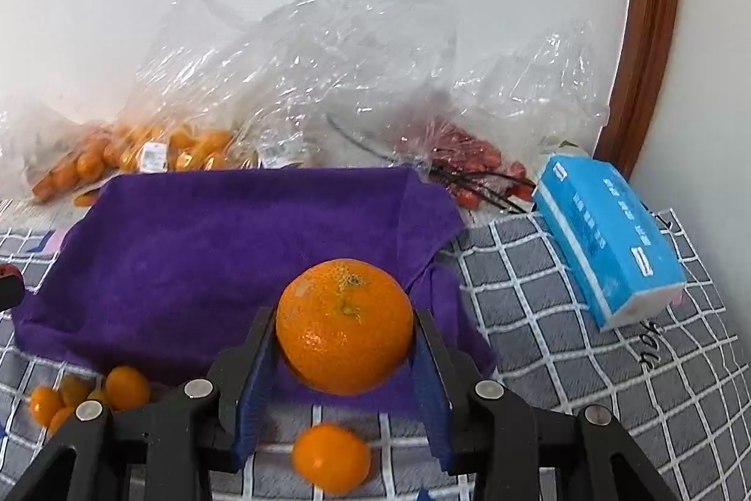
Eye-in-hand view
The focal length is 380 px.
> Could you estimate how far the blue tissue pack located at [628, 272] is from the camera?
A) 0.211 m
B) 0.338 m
A) 0.211 m
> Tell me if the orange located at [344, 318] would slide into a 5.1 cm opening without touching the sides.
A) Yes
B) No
A) Yes
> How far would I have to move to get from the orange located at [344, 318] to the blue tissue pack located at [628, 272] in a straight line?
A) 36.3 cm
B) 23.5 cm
B) 23.5 cm
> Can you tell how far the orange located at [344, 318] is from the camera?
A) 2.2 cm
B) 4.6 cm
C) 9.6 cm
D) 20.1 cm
C) 9.6 cm
